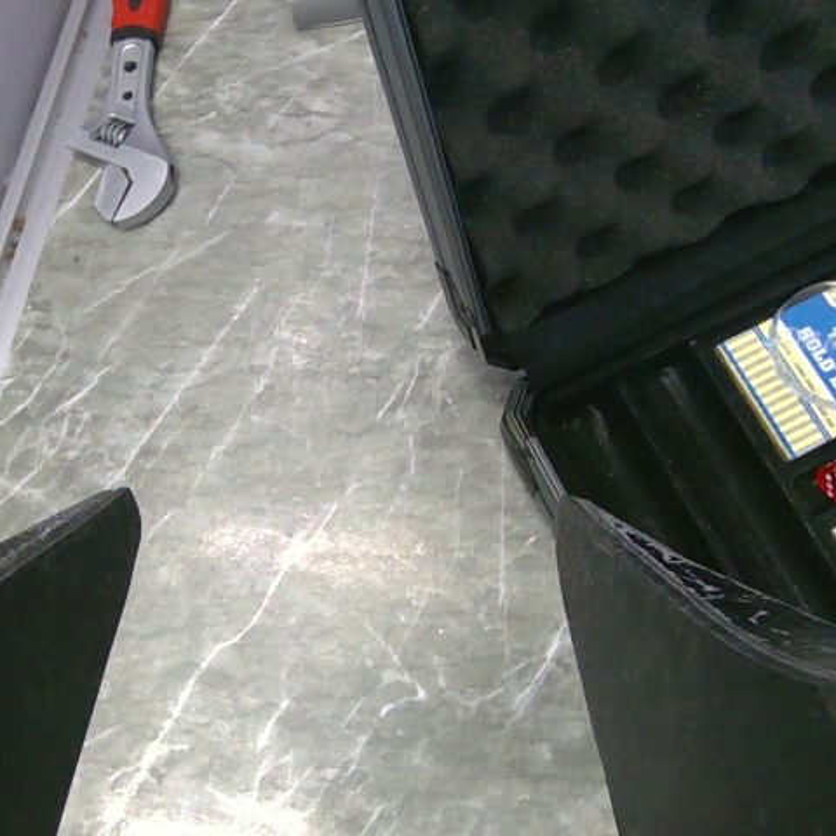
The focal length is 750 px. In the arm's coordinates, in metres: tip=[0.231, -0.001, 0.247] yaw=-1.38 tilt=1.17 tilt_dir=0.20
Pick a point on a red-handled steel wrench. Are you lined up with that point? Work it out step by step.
Red-handled steel wrench: at (117, 140)
Spot straight below the gripper: (376, 588)
Gap right in the image ≈ -0.157 m
Gap up in the image ≈ 0.261 m
Image right, in the arm's axes = (cos(yaw), sin(yaw)) = (cos(-1.38), sin(-1.38)) = (0.190, -0.982)
Image up, in the arm's axes = (-sin(yaw), cos(yaw)) = (0.982, 0.190)
Move = gap right * image right + gap up * image up = -0.157 * (0.190, -0.982) + 0.261 * (0.982, 0.190) = (0.226, 0.204) m
Goal = tip + move = (0.231, -0.001) + (0.226, 0.204) = (0.457, 0.203) m
Distance to move = sqrt(0.226^2 + 0.204^2) = 0.304 m
Lined up (within 0.02 m)? 0.304 >= 0.02, so no
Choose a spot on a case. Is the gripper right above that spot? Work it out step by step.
Case: at (687, 157)
Spot straight below the gripper: (376, 588)
Gap right in the image ≈ 0.139 m
Gap up in the image ≈ 0.180 m
Image right, in the arm's axes = (cos(yaw), sin(yaw)) = (cos(-1.38), sin(-1.38)) = (0.190, -0.982)
Image up, in the arm's axes = (-sin(yaw), cos(yaw)) = (0.982, 0.190)
Move = gap right * image right + gap up * image up = 0.139 * (0.190, -0.982) + 0.180 * (0.982, 0.190) = (0.203, -0.102) m
Goal = tip + move = (0.231, -0.001) + (0.203, -0.102) = (0.434, -0.103) m
Distance to move = sqrt(0.203^2 + (-0.102)^2) = 0.227 m
Lined up (within 0.02 m)? 0.227 >= 0.02, so no
